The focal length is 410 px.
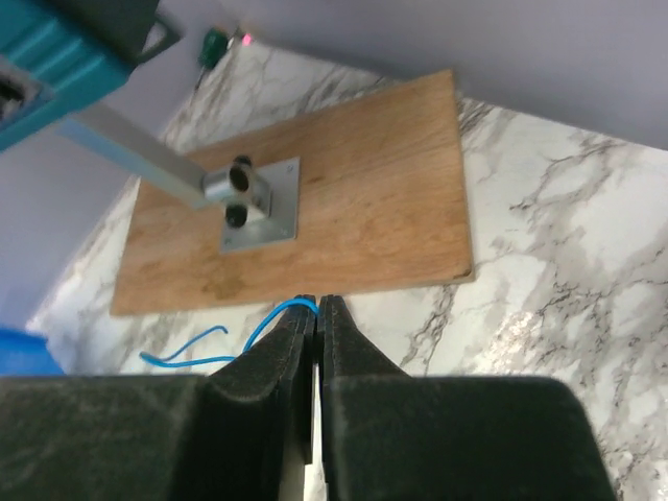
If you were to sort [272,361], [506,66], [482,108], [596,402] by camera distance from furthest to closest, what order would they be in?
1. [482,108]
2. [506,66]
3. [596,402]
4. [272,361]

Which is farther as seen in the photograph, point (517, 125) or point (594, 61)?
point (517, 125)

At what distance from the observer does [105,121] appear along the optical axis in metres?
0.33

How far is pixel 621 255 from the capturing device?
0.982ft

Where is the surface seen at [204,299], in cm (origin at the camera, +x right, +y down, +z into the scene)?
(-14.6, 5.1, 44.9)

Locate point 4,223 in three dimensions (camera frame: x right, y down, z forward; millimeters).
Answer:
(-444, -39, 541)

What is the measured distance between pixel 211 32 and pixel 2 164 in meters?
0.34

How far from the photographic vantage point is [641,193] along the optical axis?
308 millimetres

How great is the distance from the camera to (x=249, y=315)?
43.0cm

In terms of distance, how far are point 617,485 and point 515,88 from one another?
12.89 inches

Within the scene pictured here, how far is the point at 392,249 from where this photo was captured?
14.54 inches

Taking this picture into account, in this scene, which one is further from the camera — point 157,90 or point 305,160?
point 157,90

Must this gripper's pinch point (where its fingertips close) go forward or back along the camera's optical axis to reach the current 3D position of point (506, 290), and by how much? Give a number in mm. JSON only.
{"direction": "forward", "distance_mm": 177}

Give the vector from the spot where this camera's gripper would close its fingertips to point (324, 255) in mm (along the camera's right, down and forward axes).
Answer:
(-6, -17, 251)

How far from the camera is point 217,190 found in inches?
15.80

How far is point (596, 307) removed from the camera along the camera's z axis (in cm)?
29.5

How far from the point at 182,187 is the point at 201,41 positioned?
0.34 meters

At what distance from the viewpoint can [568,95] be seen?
13.81 inches

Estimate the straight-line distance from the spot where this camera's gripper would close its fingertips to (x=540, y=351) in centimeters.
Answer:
22.4

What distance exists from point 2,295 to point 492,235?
65.4 centimetres

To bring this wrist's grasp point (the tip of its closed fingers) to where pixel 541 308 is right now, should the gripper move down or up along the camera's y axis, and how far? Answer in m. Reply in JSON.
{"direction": "down", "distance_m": 0.023}

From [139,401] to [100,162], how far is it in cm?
66.2

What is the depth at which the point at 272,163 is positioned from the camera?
475 millimetres

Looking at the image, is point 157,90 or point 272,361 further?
point 157,90

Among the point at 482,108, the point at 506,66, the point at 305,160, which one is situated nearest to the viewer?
the point at 506,66

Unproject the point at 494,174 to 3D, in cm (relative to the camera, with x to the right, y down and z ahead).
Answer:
(14.1, -7.0, 36.6)

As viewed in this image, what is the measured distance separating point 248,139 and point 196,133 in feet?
0.41
